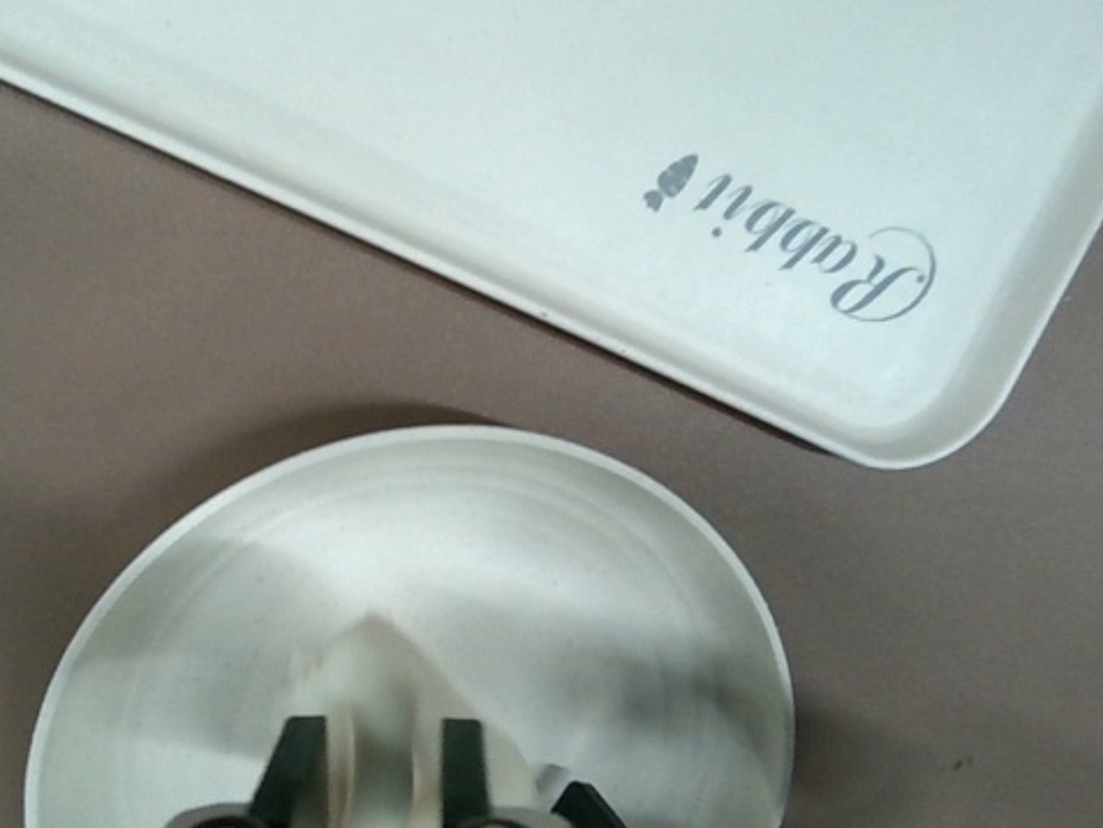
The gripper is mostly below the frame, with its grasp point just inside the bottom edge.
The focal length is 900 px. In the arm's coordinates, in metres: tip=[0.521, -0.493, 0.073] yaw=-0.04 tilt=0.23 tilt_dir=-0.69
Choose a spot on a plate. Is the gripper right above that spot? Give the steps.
Plate: at (391, 583)
Spot straight below the gripper: (374, 778)
Error right in the image ~ 0.012 m
Error up in the image ~ 0.018 m
Image right, in the arm's axes = (cos(yaw), sin(yaw)) = (cos(-0.04), sin(-0.04)) = (0.999, -0.040)
Image up, in the arm's axes = (-sin(yaw), cos(yaw)) = (0.040, 0.999)
Move = error right * image right + error up * image up = 0.012 * (0.999, -0.040) + 0.018 * (0.040, 0.999) = (0.013, 0.018) m
Goal = tip + move = (0.521, -0.493) + (0.013, 0.018) = (0.534, -0.475) m
Length of the move = sqrt(0.013**2 + 0.018**2) = 0.022 m
Lined up (within 0.02 m)? 0.022 >= 0.02, so no
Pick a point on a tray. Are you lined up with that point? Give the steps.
Tray: at (796, 156)
Spot straight below the gripper: (374, 778)
Error right in the image ~ 0.119 m
Error up in the image ~ 0.121 m
Image right, in the arm's axes = (cos(yaw), sin(yaw)) = (cos(-0.04), sin(-0.04)) = (0.999, -0.040)
Image up, in the arm's axes = (-sin(yaw), cos(yaw)) = (0.040, 0.999)
Move = error right * image right + error up * image up = 0.119 * (0.999, -0.040) + 0.121 * (0.040, 0.999) = (0.124, 0.116) m
Goal = tip + move = (0.521, -0.493) + (0.124, 0.116) = (0.645, -0.377) m
Length of the move = sqrt(0.124**2 + 0.116**2) = 0.170 m
Lined up (within 0.02 m)? 0.170 >= 0.02, so no
